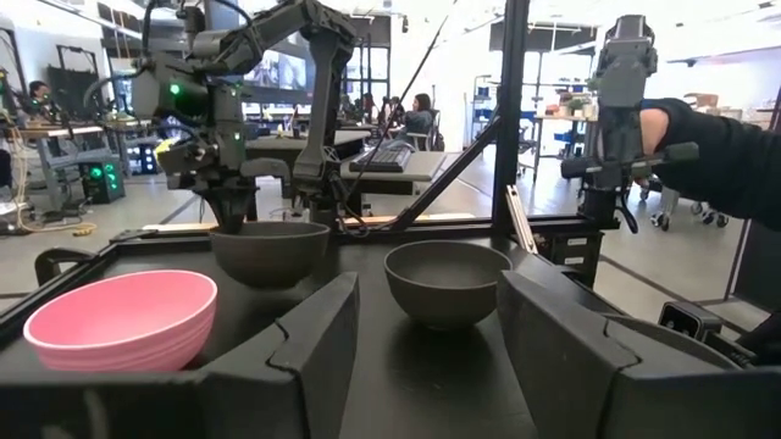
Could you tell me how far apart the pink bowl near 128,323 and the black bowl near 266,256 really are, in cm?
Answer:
15.9 centimetres.
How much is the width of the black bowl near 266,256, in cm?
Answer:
13.7 centimetres.
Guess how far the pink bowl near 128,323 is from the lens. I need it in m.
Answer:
0.418 metres.
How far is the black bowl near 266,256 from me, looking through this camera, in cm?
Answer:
49.0 centimetres.
